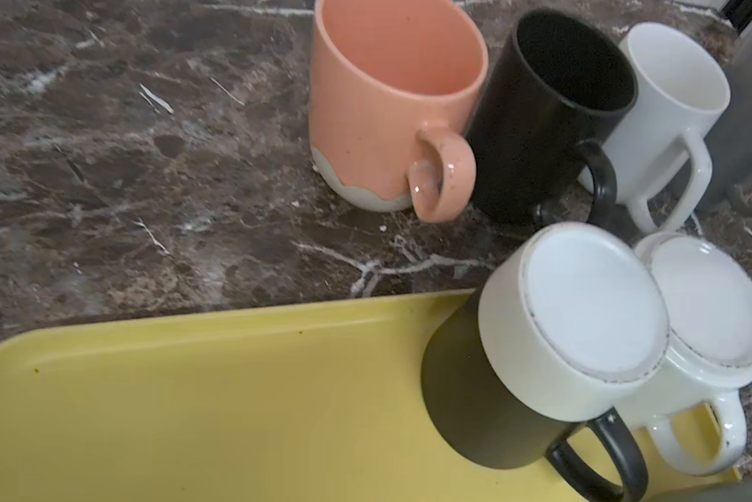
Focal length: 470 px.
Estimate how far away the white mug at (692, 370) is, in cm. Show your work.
Physical size ~ 11.5 cm
Edge pixels: (681, 471), (708, 243)
Apparent size = sqrt((708 - 681)**2 + (471 - 243)**2) = 230 px
Depth = focal length * physical size / apparent size = 470 * 11.5 / 230 = 23.5 cm
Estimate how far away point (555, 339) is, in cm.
17.0
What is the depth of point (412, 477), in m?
0.236
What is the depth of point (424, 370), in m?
0.254
